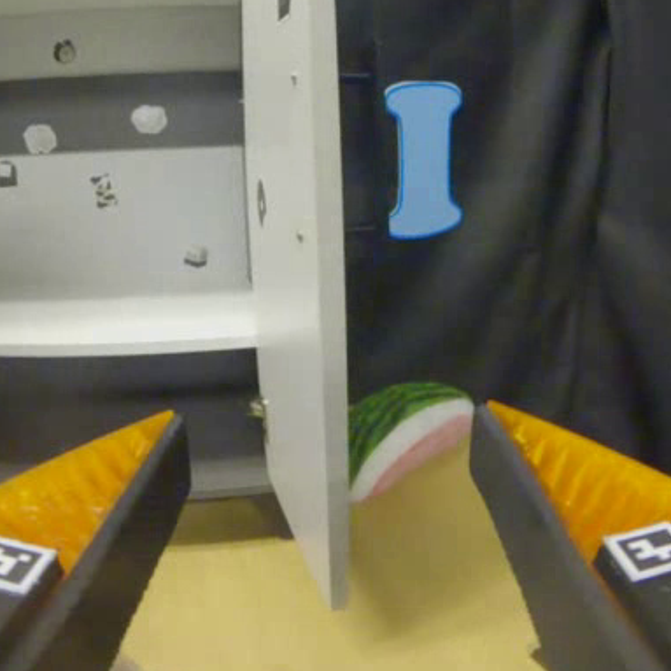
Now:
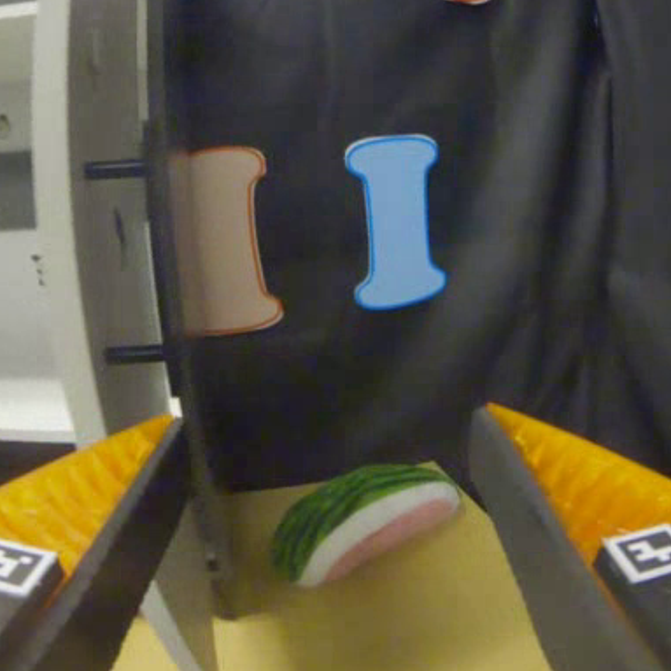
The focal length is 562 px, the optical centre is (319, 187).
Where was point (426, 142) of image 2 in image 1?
[453, 90]
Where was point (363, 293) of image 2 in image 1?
[392, 222]
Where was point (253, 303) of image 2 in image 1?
hidden
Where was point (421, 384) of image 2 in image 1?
[438, 305]
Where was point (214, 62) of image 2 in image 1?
hidden
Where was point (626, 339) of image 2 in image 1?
[611, 281]
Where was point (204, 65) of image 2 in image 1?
hidden
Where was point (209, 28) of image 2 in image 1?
out of view
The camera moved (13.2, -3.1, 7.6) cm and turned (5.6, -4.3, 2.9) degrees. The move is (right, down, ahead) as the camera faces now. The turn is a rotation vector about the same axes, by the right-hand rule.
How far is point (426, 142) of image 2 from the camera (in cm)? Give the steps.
Match in image 1: (453, 90)
Lens distortion: too large to triangulate
Depth by eye ≈ 89.8 cm
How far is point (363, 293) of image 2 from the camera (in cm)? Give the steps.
Match in image 1: (392, 222)
Lens distortion: too large to triangulate
Depth by eye ≈ 85.0 cm
